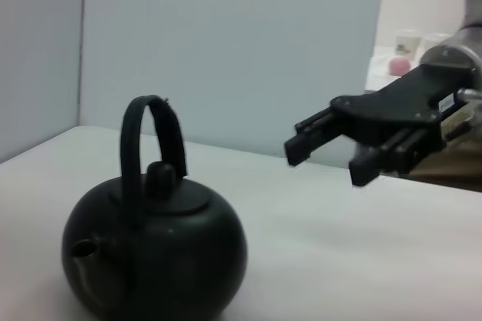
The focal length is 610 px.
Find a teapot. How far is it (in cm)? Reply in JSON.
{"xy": [155, 251], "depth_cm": 38.3}
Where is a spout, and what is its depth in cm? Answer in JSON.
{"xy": [102, 281], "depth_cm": 36.1}
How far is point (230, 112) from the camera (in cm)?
84.3
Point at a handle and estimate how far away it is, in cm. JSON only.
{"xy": [167, 123], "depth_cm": 45.6}
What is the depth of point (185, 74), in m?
0.845
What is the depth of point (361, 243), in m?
0.583
